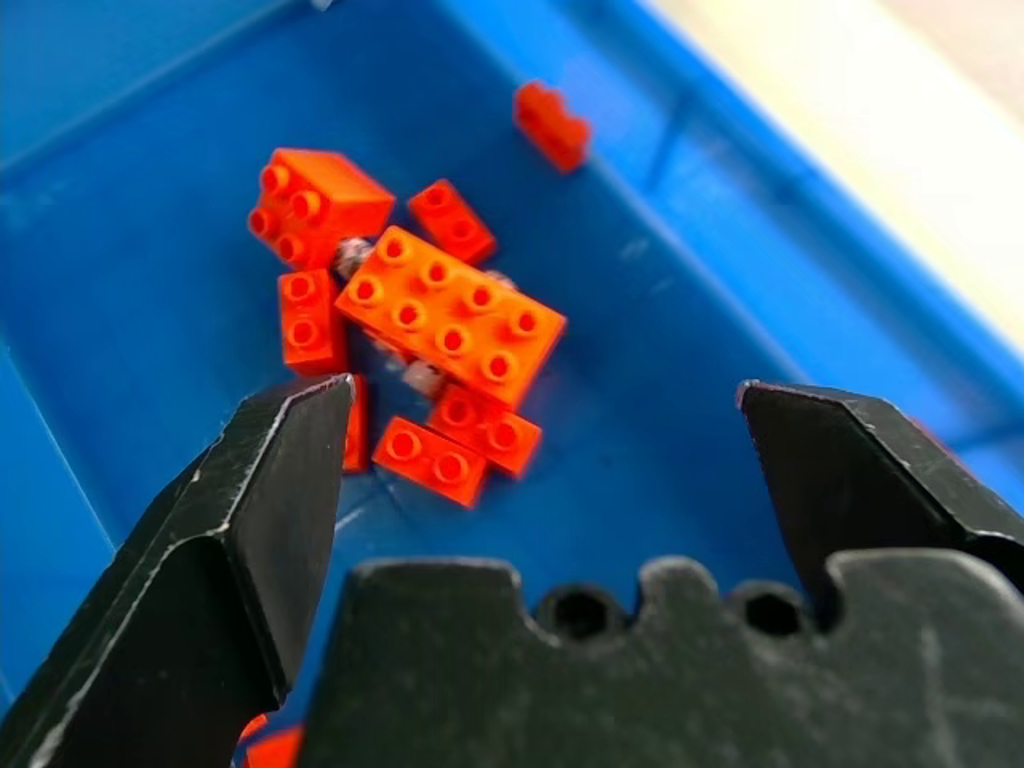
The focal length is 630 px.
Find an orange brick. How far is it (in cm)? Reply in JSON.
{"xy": [421, 300], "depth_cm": 18.7}
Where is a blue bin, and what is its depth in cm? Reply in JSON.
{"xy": [706, 264], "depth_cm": 21.0}
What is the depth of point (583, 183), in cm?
22.4
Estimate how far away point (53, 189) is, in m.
0.24
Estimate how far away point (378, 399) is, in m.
0.21
